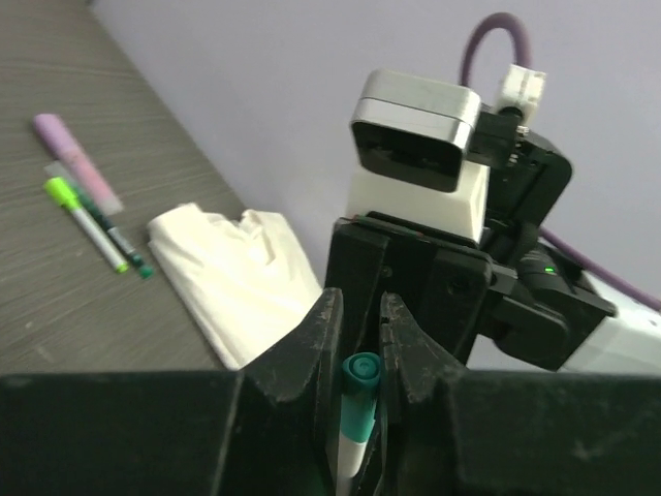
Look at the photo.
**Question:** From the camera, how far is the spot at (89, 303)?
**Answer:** The spot at (89, 303) sits about 0.398 meters away.

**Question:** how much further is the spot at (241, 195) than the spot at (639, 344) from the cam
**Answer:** Estimated 0.454 meters.

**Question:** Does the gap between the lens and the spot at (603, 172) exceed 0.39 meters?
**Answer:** yes

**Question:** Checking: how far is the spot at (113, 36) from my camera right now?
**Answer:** The camera is 0.694 meters from the spot at (113, 36).

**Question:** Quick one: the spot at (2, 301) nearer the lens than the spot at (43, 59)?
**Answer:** yes

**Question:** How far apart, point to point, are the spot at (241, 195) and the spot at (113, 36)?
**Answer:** It comes to 0.300 meters.

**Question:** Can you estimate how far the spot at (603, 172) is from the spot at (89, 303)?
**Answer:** Straight line: 0.601 meters.

